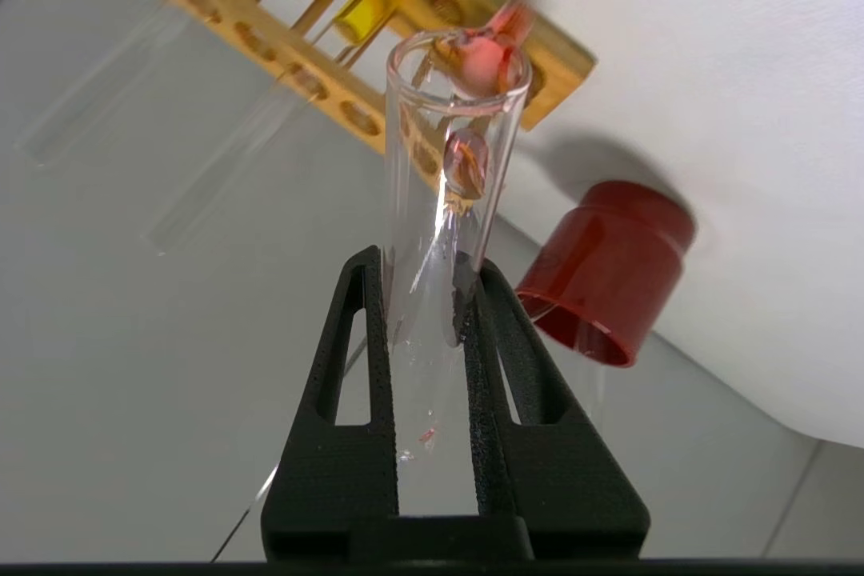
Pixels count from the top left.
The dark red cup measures 75 millimeters across.
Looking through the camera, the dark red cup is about 285 millimeters away.
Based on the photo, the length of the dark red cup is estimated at 113 millimeters.
